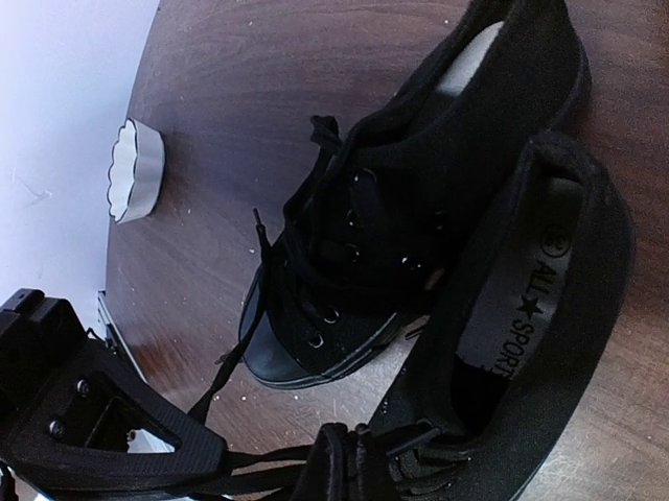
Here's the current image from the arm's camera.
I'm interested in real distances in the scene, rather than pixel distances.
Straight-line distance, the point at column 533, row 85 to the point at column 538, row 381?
~10.1 centimetres
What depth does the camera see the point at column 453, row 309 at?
11.2 centimetres, roughly.
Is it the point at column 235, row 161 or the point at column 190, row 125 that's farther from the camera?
Farther: the point at column 190, row 125
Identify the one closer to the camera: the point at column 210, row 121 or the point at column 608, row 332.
The point at column 608, row 332 is nearer.
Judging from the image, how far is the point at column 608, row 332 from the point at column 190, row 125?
Close to 40.2 centimetres.
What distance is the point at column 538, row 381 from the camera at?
About 9.5 centimetres from the camera.
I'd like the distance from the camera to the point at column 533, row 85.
It's about 10.4 centimetres away.
